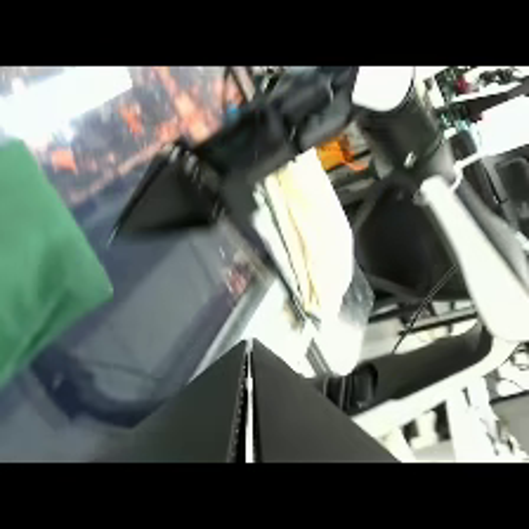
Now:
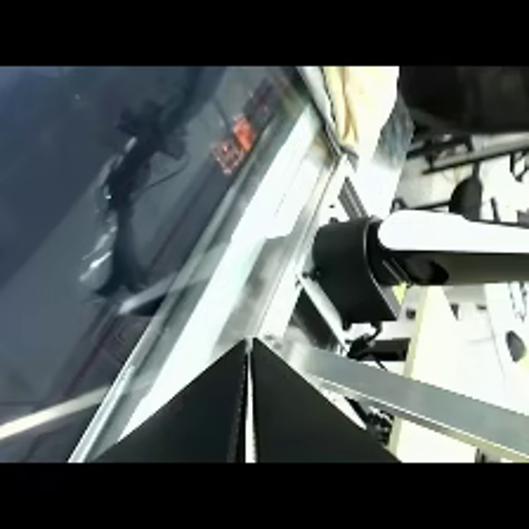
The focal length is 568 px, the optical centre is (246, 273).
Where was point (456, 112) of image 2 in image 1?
[414, 281]
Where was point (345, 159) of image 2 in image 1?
[310, 323]
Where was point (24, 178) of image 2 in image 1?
[50, 335]
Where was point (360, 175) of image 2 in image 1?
[324, 336]
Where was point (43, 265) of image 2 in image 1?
[58, 405]
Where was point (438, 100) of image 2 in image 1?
[397, 271]
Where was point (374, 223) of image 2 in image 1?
[333, 376]
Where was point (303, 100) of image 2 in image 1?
[272, 274]
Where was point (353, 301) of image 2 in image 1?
hidden
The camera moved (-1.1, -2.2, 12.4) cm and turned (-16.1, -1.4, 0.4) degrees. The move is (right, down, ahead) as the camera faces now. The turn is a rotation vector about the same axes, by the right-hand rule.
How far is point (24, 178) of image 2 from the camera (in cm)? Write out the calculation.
Same point in image 1: (50, 335)
Lens distortion: small
Corrected for the turn = (50, 335) rotated by (16.1, 1.4, -0.4) degrees = (64, 176)
Shift in x = 64 − 24 = 40 px
Pixels from centre = 64 − 246 = -182 px
Depth = (focal length × move right − pixels from centre × move ahead) ÷ shift = (568 × (-1.1) − (-182) × 12.4) ÷ 40 = (-624.8 − (-2256.8)) ÷ 40 = 1632 ÷ 40 = 40.8 cm
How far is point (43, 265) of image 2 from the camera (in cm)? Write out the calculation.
Same point in image 1: (58, 405)
Lens distortion: small
Corrected for the turn = (58, 405) rotated by (16.1, 1.4, -0.4) degrees = (78, 244)
Shift in x = 78 − 43 = 35 px
Pixels from centre = 78 − 246 = -168 px
Depth = (focal length × move right − pixels from centre × move ahead) ÷ shift = (568 × (-1.1) − (-168) × 12.4) ÷ 35 = (-624.8 − (-2083.2)) ÷ 35 = 1458.4 ÷ 35 = 41.7 cm
